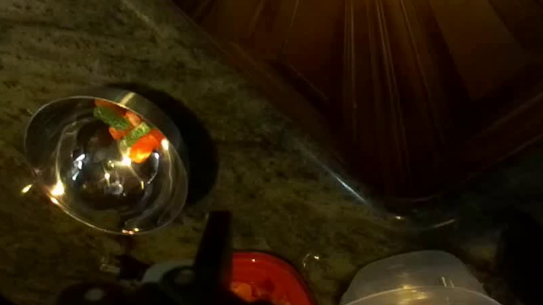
measured depth of the spot at (185, 43):
368 mm
viewer distance to the spot at (343, 204):
428 mm
point-to-point distance the spot at (185, 279)–the spot at (185, 43):
281 mm
proximity winner the spot at (242, 200) vs the spot at (87, 295):
the spot at (87, 295)
closer: the spot at (13, 118) or the spot at (51, 297):
the spot at (13, 118)
